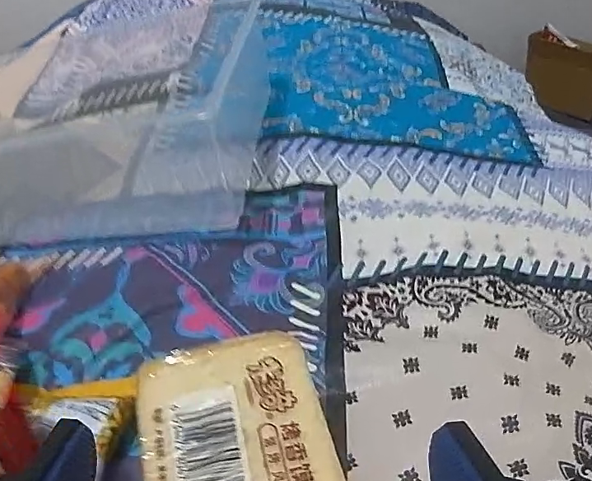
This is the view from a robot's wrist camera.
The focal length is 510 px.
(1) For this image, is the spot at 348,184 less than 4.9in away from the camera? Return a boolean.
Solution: False
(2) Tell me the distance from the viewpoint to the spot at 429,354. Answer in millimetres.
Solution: 188mm.
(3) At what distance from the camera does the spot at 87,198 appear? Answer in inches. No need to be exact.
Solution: 10in.
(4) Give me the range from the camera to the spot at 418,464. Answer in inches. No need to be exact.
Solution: 6in.
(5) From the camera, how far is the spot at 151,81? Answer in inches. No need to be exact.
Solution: 15in.
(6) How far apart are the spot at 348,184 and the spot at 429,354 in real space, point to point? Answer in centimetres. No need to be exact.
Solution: 12cm.
